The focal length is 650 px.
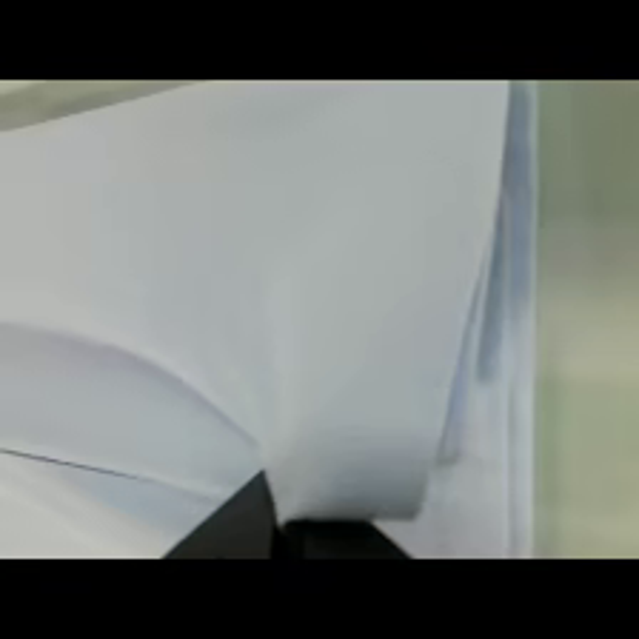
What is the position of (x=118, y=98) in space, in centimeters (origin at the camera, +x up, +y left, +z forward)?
(8.5, 5.3, 21.6)

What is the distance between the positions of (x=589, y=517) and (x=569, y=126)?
106 mm

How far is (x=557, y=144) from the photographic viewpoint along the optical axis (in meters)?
0.154

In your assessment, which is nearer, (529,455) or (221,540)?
(221,540)

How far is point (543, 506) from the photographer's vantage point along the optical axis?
0.629 feet

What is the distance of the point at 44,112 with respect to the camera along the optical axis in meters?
0.235

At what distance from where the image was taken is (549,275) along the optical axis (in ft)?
0.546

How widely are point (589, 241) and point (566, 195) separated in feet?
0.040

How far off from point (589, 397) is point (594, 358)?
12 mm

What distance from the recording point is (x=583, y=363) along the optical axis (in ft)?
0.558

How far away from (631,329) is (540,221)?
3.5cm

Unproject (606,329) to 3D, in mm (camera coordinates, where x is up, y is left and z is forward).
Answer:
(6, -82, 164)

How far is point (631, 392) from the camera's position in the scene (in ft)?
0.545

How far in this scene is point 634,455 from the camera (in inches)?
6.77

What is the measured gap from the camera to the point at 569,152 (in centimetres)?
15.4

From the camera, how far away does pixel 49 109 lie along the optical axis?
9.19 inches

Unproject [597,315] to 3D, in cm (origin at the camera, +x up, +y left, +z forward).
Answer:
(1.0, -8.0, 16.3)

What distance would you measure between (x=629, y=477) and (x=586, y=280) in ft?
0.182
